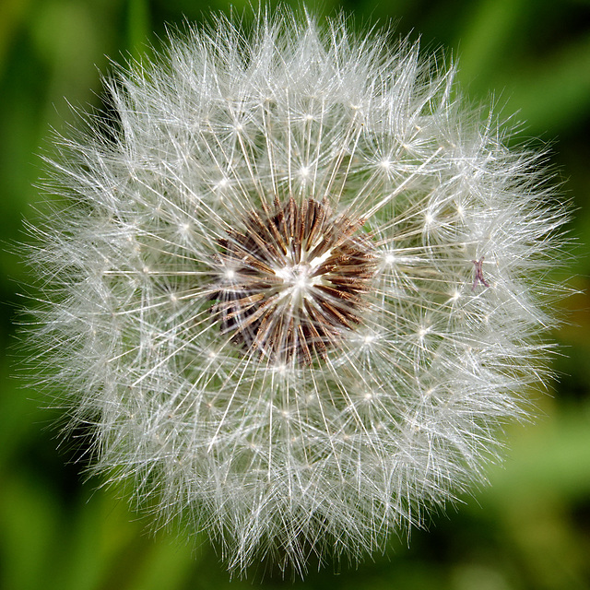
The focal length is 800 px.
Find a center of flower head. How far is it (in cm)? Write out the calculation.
Location: (293, 281)
Endpoints: (241, 344), (345, 215)
Size in pixels = sqrt((345 - 241)^2 + (344 - 215)^2) = 166 px
Physical size ≈ 1.3 cm
Depth = focal length * physical size / size in pixels = 800 * 1.3 / 166 = 6.3 cm
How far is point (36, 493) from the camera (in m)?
0.071
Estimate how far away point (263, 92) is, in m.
0.062
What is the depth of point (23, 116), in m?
0.070
